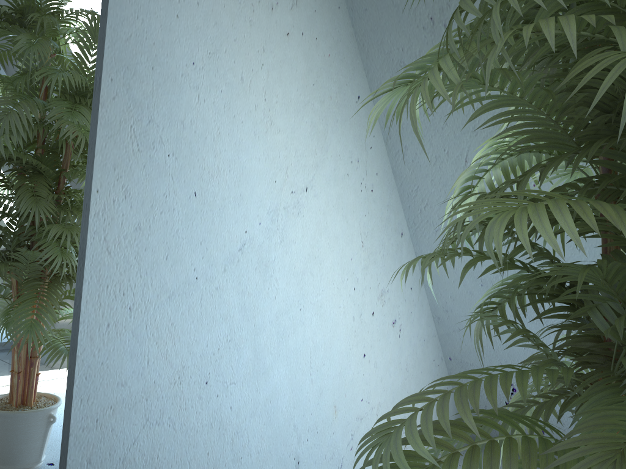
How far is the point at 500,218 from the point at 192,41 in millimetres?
1099

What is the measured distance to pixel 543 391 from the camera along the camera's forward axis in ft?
3.73

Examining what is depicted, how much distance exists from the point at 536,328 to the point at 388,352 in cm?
62

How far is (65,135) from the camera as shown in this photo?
1179 millimetres

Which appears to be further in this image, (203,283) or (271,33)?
(271,33)

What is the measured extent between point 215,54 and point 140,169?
0.40 m

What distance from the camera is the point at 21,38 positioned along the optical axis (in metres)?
1.10

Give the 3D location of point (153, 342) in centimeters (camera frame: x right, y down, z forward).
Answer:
(-40, 27, 136)

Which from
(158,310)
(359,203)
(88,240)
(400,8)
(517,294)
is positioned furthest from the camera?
(359,203)

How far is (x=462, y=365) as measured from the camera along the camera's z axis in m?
2.61

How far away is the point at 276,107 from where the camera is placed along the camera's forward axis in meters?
1.66

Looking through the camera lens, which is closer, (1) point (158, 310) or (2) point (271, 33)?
(1) point (158, 310)

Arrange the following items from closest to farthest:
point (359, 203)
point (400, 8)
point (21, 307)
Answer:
point (21, 307), point (400, 8), point (359, 203)

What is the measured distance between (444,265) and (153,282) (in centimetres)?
72

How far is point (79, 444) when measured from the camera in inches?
48.0

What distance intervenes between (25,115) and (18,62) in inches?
4.2

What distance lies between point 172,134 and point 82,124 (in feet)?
0.75

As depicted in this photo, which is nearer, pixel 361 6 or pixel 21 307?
pixel 21 307

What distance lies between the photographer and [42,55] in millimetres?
1134

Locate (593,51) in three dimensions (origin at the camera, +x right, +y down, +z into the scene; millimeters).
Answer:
(314, -205, 606)

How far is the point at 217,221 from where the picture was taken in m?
1.50

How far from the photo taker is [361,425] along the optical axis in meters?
2.12

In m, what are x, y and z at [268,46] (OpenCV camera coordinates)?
(-0.13, -0.57, 1.62)
